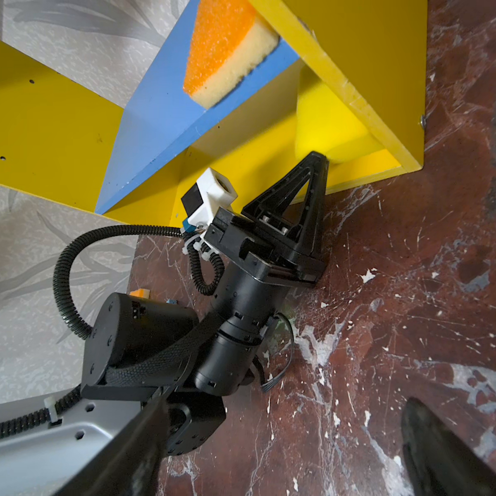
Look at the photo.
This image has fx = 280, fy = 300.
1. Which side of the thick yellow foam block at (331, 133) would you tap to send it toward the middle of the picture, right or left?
right
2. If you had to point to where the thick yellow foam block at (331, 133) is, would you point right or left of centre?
right
